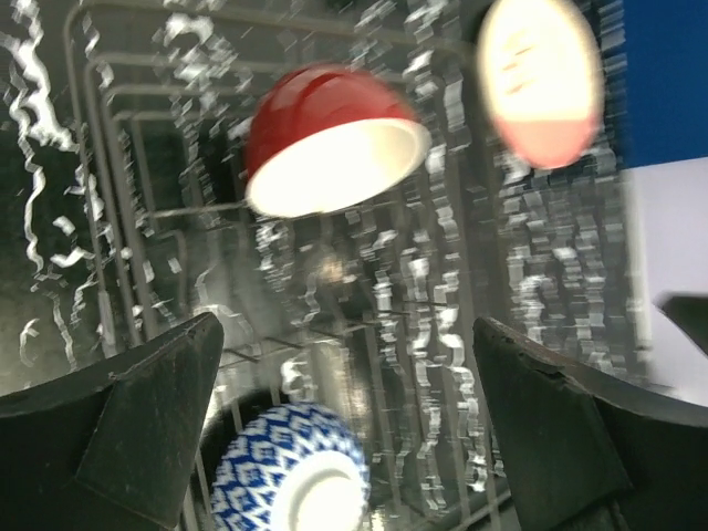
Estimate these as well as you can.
camera proximity the pale round plate near (540, 83) vs the spot at (657, 252)	the pale round plate near (540, 83)
the spot at (320, 453) depth from viewpoint	11 in
the spot at (148, 497)-the spot at (395, 129) closer to camera	the spot at (148, 497)
